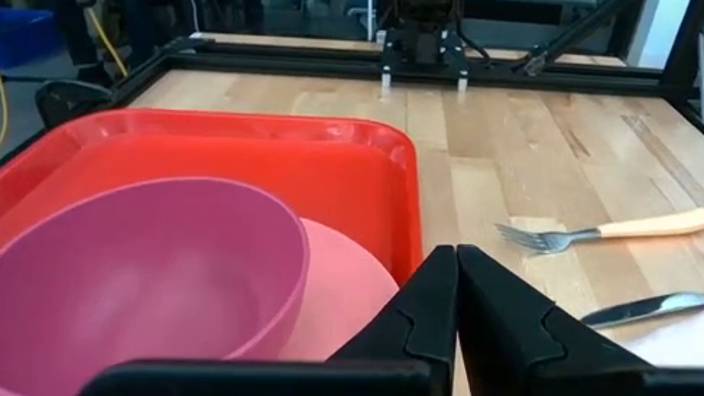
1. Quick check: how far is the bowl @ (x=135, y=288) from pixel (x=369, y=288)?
Approx. 5.6 in
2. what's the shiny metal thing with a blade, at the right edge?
It's a table knife.
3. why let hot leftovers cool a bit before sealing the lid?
To avoid trapping steam and moisture.
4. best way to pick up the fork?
Grip it by the handle.
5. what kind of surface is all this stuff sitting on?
It's on a light wooden tabletop.
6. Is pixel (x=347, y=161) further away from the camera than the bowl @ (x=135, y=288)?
Yes
